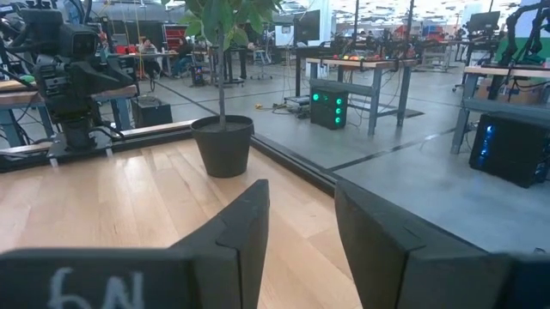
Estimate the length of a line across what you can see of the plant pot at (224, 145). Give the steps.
Physical span ≈ 9.6 cm
Edges: (198, 146), (249, 146)
Apparent span = 249 - 198 = 51 px
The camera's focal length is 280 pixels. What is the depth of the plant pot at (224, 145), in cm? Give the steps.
Depth = focal length · physical span / apparent span = 280 · 9.6 / 51 = 52.7 cm
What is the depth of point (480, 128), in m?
2.378
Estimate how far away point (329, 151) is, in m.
2.849
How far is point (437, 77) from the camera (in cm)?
500.1
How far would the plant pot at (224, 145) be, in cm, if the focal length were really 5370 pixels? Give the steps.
Depth = focal length · physical span / apparent span = 5370 · 9.6 / 51 = 1010.8 cm
